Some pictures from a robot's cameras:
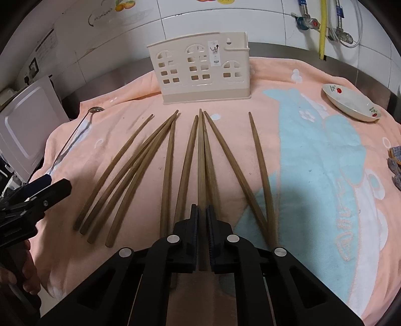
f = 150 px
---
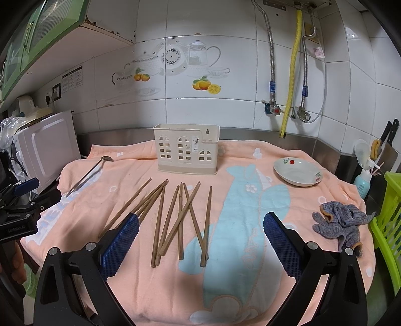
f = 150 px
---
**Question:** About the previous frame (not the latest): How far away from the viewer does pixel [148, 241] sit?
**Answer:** ~12.2 centimetres

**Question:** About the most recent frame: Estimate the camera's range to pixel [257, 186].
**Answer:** ~42.4 centimetres

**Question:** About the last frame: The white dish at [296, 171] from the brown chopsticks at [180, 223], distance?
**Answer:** ~43.3 centimetres

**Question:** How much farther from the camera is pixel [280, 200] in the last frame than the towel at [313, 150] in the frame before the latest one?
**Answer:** 19.8 centimetres

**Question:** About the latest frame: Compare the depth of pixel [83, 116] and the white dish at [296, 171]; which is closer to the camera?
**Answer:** the white dish at [296, 171]

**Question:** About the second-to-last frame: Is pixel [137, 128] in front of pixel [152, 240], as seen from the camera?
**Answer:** no

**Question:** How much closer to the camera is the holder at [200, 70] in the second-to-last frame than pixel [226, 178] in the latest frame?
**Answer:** 21.9 centimetres

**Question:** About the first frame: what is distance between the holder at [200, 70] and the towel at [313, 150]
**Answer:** ~23.3 centimetres

